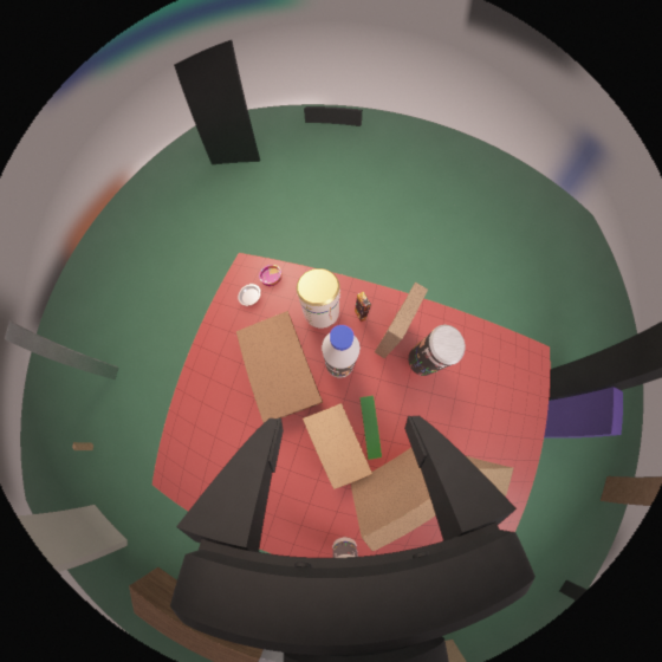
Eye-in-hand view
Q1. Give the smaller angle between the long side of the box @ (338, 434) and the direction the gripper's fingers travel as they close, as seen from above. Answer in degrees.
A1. around 68 degrees

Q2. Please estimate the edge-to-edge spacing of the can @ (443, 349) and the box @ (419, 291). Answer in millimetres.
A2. around 38 millimeters

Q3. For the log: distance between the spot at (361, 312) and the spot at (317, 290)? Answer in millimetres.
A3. around 108 millimeters

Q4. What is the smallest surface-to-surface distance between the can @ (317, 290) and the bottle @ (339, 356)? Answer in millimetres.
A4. around 52 millimeters

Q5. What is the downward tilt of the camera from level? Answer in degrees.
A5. around 70 degrees

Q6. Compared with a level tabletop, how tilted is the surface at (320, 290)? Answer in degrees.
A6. around 0 degrees

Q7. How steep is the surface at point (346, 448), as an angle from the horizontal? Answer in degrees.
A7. around 0 degrees

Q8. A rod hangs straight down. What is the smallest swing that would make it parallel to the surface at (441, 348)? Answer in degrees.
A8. around 89 degrees

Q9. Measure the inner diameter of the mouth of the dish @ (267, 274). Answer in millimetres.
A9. around 47 millimeters

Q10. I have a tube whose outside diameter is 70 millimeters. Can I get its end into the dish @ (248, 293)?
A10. no

